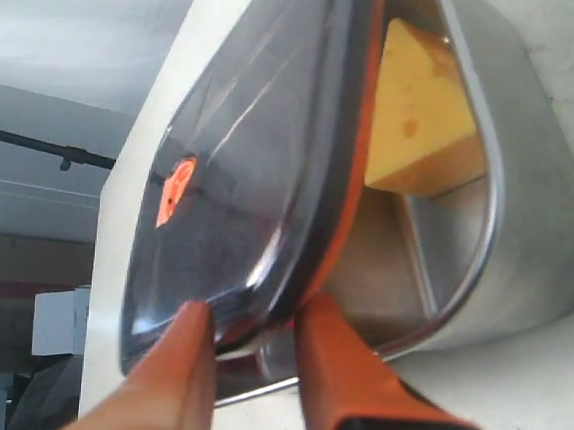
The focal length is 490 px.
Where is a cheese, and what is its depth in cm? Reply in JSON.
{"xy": [419, 104], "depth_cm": 18.0}
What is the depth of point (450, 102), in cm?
16.8
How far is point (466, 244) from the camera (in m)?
0.184
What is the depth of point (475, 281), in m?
0.122
